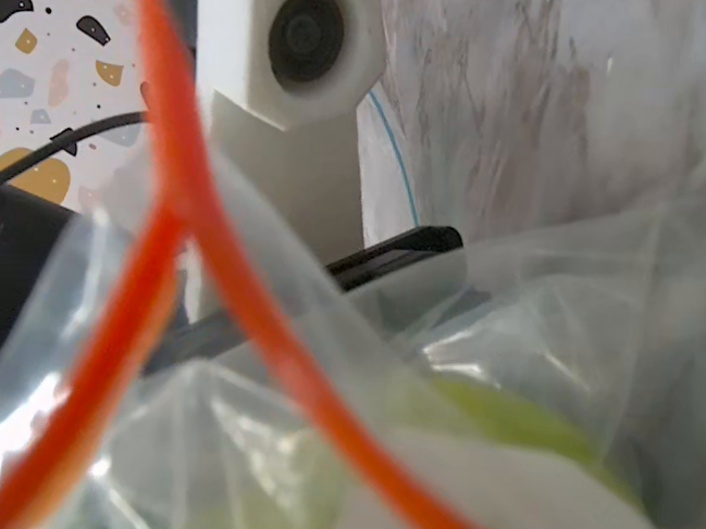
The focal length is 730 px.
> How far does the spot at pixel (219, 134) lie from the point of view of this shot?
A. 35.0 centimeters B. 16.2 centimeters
B
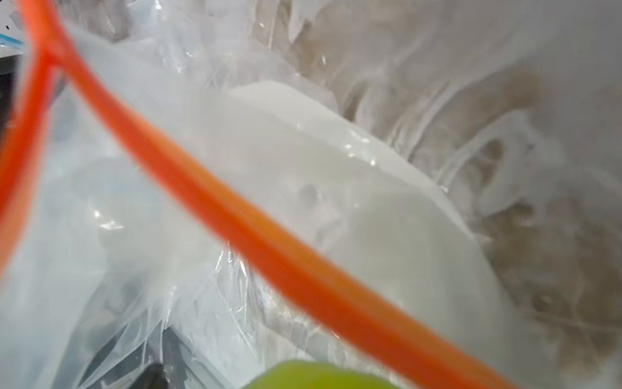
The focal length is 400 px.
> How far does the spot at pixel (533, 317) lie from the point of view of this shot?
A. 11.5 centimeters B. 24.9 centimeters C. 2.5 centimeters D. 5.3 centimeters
A
